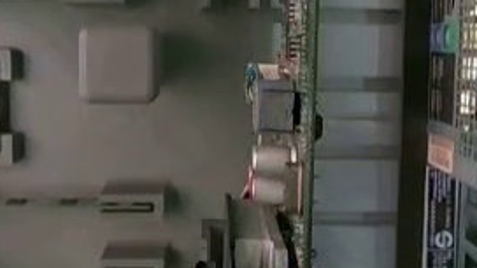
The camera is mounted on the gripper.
The real-world width of the square block @ (118, 60) is close to 28 mm.
